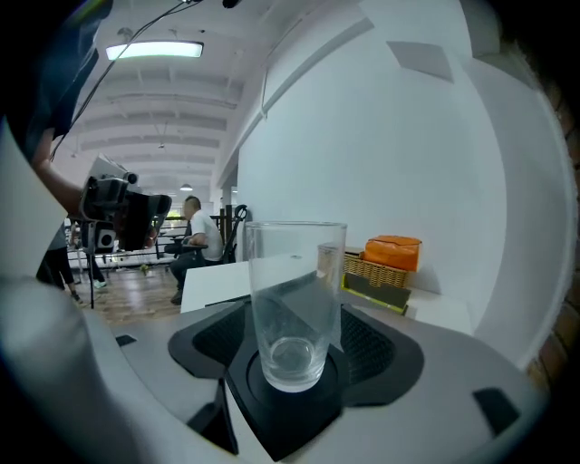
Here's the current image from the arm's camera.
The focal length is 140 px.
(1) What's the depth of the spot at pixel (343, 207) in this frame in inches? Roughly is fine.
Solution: 22 inches
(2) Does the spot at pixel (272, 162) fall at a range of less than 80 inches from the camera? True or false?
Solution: true
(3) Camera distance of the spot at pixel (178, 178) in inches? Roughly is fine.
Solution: 151 inches
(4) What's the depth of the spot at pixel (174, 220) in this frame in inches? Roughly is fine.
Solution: 104 inches
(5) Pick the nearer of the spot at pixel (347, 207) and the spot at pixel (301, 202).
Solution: the spot at pixel (347, 207)
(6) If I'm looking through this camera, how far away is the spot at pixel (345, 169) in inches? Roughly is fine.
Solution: 21 inches
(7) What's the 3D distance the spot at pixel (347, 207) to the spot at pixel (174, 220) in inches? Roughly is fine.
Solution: 144 inches
